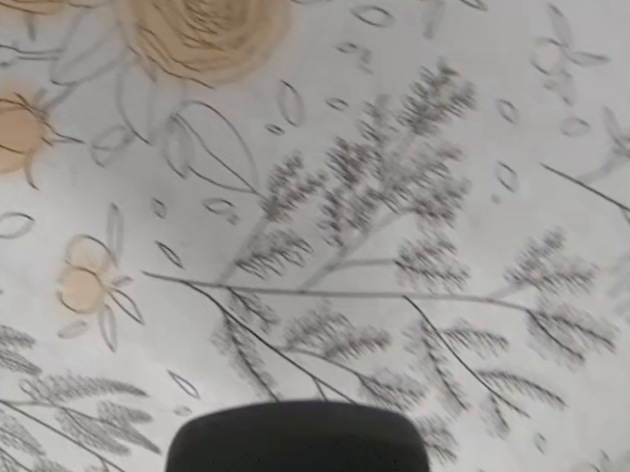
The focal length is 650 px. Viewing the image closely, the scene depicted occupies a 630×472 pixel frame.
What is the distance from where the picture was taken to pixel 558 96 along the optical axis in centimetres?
16.3

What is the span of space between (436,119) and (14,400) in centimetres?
12.0

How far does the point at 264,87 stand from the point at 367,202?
36 mm

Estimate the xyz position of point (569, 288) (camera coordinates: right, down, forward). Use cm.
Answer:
(6.5, 1.2, 17.1)

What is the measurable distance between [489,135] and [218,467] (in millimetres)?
110

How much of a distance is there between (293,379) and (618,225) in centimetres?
9.1

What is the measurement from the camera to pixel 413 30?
0.511 ft

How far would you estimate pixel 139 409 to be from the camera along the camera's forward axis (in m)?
0.161

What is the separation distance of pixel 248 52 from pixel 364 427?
0.097 m

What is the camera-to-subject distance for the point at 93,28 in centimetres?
14.6

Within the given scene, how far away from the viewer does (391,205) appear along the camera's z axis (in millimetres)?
162

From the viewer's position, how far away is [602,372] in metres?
0.175

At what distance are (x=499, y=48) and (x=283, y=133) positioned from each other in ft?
0.184

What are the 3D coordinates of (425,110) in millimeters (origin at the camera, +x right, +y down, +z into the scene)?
(27, -29, 159)

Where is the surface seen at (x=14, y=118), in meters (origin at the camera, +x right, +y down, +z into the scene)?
(-0.069, -0.026, 0.147)

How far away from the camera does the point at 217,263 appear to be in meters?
0.158

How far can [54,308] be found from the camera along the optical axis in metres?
0.155

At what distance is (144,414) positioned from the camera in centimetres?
16.1
